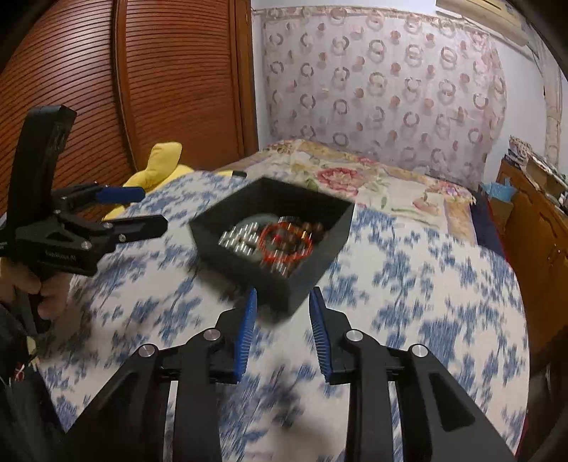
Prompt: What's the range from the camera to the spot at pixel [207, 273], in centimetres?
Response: 23.3 centimetres.

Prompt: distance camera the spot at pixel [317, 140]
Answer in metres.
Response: 2.001 metres.

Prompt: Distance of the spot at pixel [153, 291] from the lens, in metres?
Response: 0.211 metres.

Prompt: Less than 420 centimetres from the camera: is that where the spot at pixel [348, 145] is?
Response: Yep.

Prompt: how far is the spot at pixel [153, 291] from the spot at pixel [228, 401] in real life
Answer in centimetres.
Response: 14.7 centimetres.

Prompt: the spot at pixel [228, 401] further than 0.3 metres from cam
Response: Nope.

